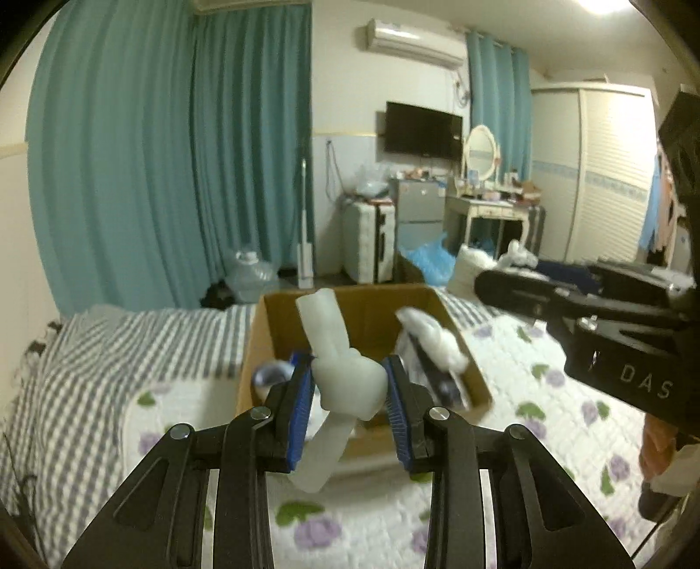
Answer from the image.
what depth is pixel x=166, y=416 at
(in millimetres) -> approximately 226 millimetres
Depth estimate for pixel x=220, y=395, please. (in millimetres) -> approximately 262 millimetres
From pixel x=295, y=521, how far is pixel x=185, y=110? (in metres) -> approximately 2.091 metres
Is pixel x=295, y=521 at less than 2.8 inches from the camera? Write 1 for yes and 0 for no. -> 0
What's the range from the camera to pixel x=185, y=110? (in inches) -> approximately 49.9 inches
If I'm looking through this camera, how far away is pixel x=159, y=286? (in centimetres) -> approximately 108.6 centimetres
